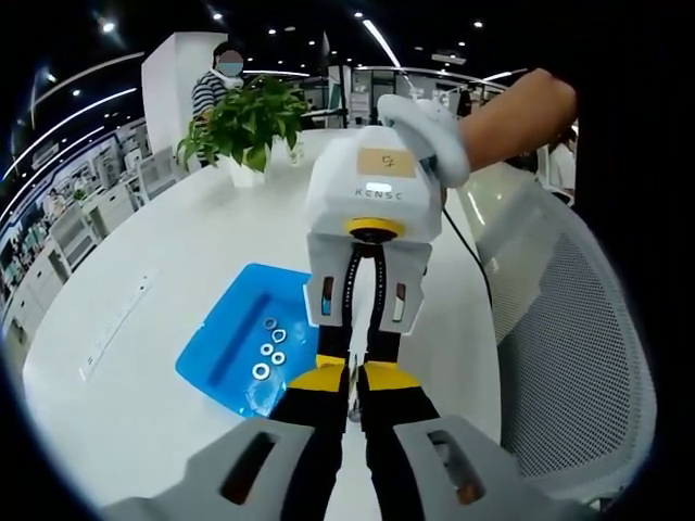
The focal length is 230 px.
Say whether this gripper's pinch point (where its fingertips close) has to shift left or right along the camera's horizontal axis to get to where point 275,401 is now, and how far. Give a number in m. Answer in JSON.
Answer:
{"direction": "left", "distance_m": 0.081}

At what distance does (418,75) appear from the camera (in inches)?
165.04

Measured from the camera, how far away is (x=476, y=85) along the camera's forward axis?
376.2 cm

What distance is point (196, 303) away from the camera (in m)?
0.289

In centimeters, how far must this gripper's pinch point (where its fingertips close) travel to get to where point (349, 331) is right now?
4.2

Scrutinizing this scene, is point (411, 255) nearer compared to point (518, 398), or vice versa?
point (411, 255)

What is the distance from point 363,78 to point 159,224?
6308 millimetres

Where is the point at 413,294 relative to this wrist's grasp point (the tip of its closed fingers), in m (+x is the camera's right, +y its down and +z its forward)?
(0.038, -0.036, 0.036)

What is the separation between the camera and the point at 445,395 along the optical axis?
0.192 m

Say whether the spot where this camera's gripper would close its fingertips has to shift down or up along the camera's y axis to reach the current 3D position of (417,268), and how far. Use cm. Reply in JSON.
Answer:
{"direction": "up", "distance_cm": 5.4}

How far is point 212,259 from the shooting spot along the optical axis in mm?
369

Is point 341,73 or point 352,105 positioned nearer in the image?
point 341,73

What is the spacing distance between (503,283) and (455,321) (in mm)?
133

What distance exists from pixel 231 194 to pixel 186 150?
20.7cm

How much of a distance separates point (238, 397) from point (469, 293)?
1.060 ft

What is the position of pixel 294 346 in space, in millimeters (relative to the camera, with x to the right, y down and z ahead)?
(-65, 97, 243)

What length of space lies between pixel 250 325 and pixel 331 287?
17.0 cm

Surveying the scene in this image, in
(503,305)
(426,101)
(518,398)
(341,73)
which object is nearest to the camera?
(426,101)

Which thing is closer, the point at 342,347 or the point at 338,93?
the point at 342,347

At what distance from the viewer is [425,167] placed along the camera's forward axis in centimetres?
10.0

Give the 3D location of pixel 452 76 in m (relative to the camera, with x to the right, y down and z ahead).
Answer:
(2.502, -4.612, 3.901)

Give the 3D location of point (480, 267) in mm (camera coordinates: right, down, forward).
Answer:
(211, 10, 335)

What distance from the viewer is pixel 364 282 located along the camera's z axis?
32.3cm

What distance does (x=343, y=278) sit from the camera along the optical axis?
0.511 ft

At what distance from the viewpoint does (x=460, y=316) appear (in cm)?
26.9

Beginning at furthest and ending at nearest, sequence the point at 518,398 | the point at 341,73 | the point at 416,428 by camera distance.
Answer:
the point at 341,73 → the point at 518,398 → the point at 416,428

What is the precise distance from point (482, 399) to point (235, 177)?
79.5 centimetres
